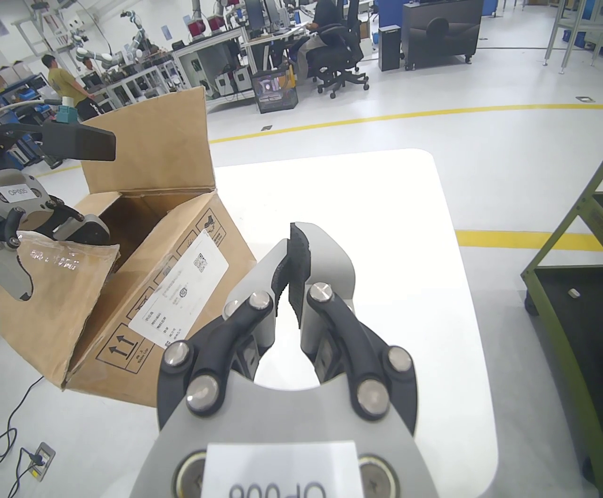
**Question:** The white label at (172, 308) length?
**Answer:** That's around 124 mm.

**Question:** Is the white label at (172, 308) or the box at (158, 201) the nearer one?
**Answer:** I'd say the white label.

